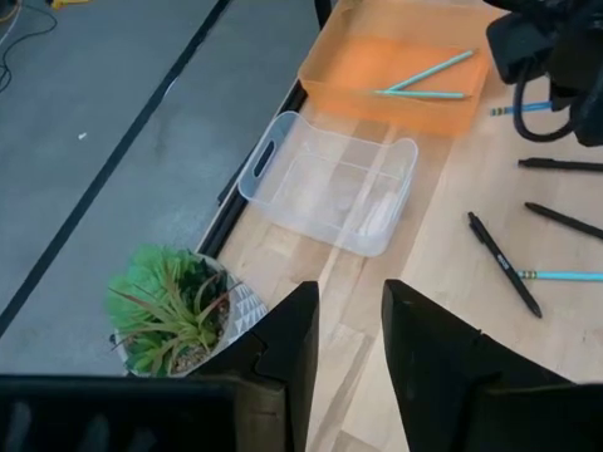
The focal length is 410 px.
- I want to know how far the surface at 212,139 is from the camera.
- 1.80 metres
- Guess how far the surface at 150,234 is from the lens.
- 1.66 metres
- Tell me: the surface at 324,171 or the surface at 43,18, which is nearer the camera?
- the surface at 324,171
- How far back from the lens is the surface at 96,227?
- 1.74 metres
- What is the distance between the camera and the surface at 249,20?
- 2.10 metres
